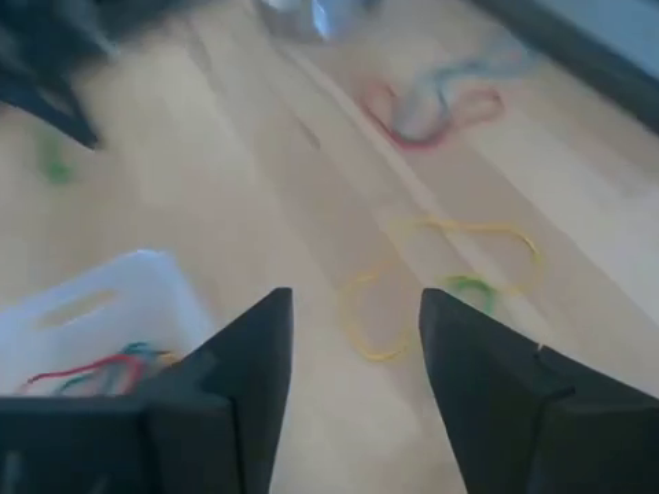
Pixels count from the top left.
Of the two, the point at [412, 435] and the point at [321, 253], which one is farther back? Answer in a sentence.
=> In this photo, of the point at [412, 435] and the point at [321, 253], the more distant one is the point at [321, 253].
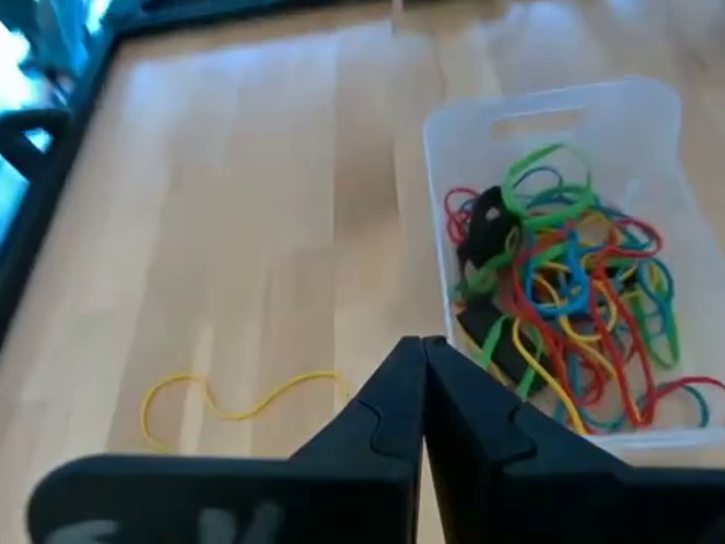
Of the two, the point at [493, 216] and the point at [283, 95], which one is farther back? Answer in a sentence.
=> In this photo, of the point at [493, 216] and the point at [283, 95], the more distant one is the point at [283, 95].
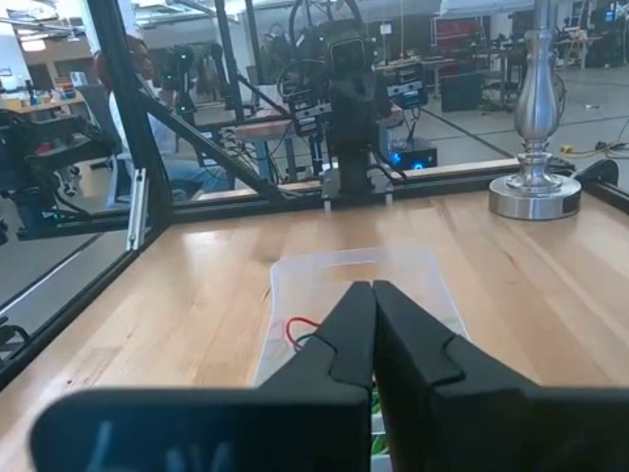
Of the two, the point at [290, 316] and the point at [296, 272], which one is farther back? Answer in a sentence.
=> In this photo, of the point at [290, 316] and the point at [296, 272], the more distant one is the point at [296, 272].
